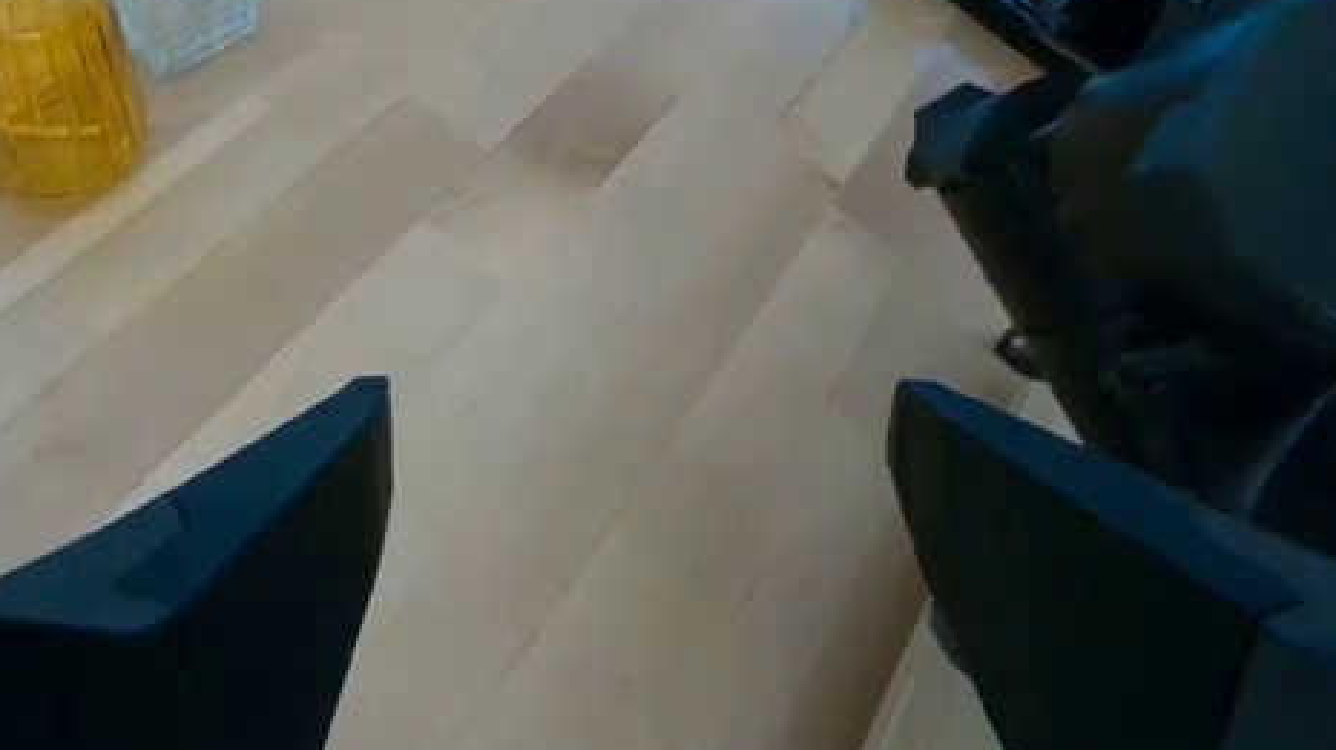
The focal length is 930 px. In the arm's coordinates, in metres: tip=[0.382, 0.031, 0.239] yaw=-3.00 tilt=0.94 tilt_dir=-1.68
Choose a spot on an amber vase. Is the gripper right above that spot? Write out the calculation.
Amber vase: at (44, 102)
Where the gripper would land: (356, 679)
Error right in the image ≈ -0.132 m
Error up in the image ≈ 0.169 m
Image right, in the arm's axes = (cos(yaw), sin(yaw)) = (cos(-3.00), sin(-3.00)) = (-0.990, -0.141)
Image up, in the arm's axes = (-sin(yaw), cos(yaw)) = (0.141, -0.990)
Move = error right × image right + error up × image up = -0.132 × (-0.990, -0.141) + 0.169 × (0.141, -0.990) = (0.155, -0.149) m
Target = tip + move = (0.382, 0.031) + (0.155, -0.149) = (0.537, -0.118) m
Length of the move = √(0.155² + (-0.149)²) = 0.215 m
Lined up (within 0.02 m)? 0.215 ≥ 0.02, so no
